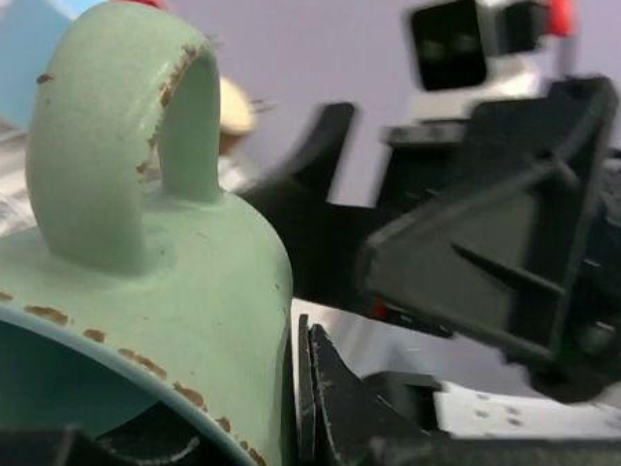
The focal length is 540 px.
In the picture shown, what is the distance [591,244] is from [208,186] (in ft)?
0.661

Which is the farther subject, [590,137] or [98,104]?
[590,137]

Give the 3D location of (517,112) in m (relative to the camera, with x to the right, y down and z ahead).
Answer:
(0.081, -0.047, 0.215)

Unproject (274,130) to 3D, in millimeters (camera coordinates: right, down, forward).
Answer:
(-47, -132, 709)

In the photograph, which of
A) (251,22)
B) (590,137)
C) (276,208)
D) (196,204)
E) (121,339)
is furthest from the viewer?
(251,22)

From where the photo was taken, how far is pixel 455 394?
45.3 centimetres

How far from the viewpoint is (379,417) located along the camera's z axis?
0.264 feet

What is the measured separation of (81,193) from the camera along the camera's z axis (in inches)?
2.90

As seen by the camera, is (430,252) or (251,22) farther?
(251,22)

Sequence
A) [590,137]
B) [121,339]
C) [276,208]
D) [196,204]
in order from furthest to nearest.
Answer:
[276,208] > [590,137] > [196,204] > [121,339]

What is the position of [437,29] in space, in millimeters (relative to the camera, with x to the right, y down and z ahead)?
(59, -93, 255)

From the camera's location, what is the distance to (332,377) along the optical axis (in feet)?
0.335

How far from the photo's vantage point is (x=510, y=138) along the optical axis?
0.212 m

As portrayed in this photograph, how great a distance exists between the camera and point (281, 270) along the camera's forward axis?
14.7 cm

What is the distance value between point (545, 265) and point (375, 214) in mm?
85

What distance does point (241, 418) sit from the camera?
74 mm

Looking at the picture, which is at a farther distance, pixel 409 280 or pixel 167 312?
pixel 409 280

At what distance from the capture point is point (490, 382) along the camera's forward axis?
76.7 cm

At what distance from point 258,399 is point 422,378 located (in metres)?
0.401

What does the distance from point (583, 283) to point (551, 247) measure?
10.2cm

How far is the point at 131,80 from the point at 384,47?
1.931ft

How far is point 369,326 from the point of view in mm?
723

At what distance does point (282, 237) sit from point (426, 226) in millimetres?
102
